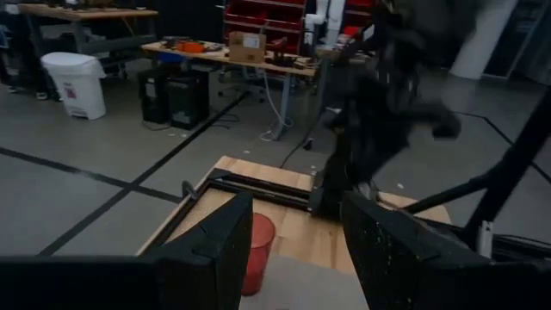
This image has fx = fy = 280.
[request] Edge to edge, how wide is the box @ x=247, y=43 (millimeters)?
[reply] 362 millimeters
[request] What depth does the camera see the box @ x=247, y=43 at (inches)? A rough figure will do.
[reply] 107 inches
